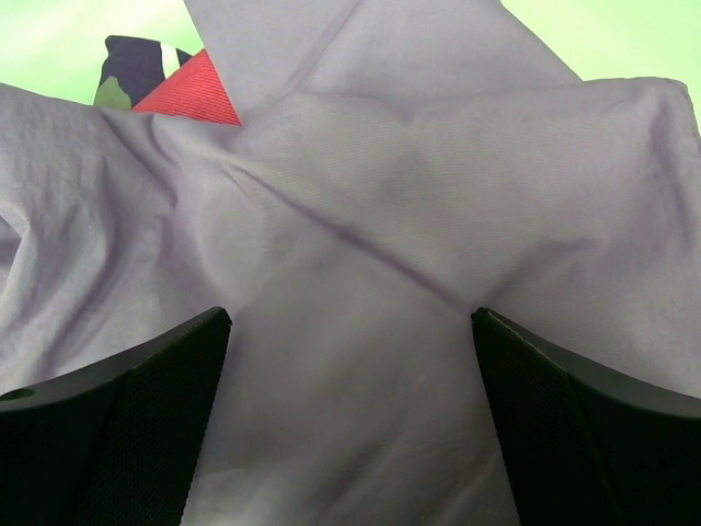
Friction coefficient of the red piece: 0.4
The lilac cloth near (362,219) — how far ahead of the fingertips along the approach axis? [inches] 1.2
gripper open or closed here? Open, jaws apart
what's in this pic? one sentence A wrinkled greyish-lilac cloth fills most of the view between two black gripper fingers, with a bit of red and a dark patterned piece behind it on a light green background.
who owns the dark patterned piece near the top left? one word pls Unknown
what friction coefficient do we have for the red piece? The red piece's friction coefficient is 0.4.
